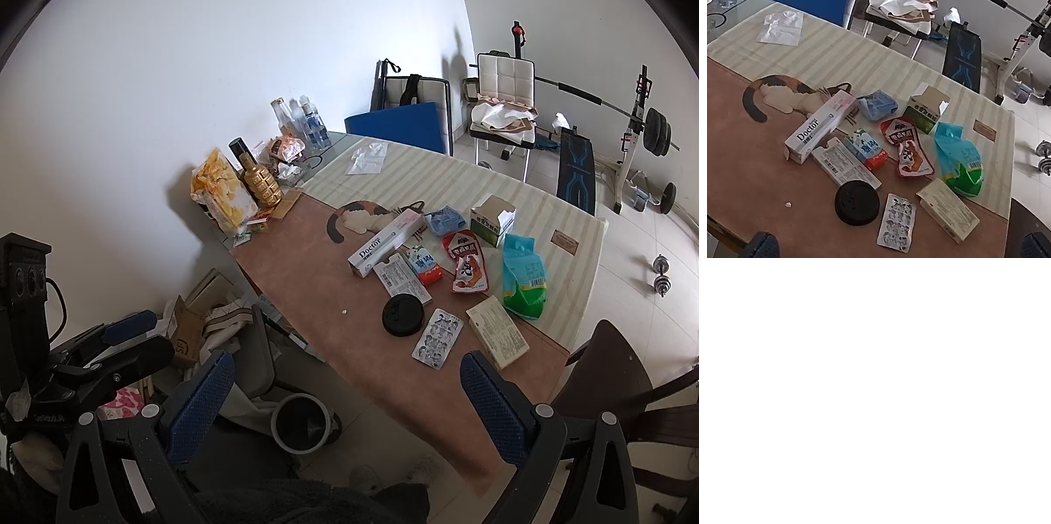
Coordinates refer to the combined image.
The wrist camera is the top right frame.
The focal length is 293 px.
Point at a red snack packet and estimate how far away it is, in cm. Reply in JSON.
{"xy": [909, 146], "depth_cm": 65.1}
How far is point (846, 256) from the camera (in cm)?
49.3
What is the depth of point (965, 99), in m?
0.874
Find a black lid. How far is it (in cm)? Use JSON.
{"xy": [857, 204], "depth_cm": 52.6}
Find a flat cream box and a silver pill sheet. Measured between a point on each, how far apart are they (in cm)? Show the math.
Flat cream box: at (948, 209), depth ~ 57.6 cm
Silver pill sheet: at (897, 222), depth ~ 54.0 cm
Difference across the image ~ 10.4 cm
Depth difference = 57.6 - 54.0 = 3.6 cm
Total distance = sqrt(difference across the image**2 + depth difference**2) = sqrt(10.4**2 + 3.6**2) = 11.0 cm
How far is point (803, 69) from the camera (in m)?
0.732
